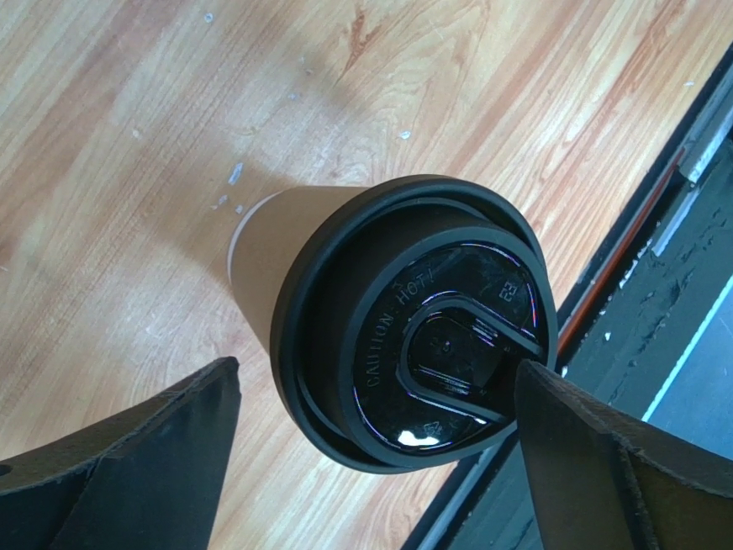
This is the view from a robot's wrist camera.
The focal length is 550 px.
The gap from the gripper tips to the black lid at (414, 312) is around 0.023 meters.
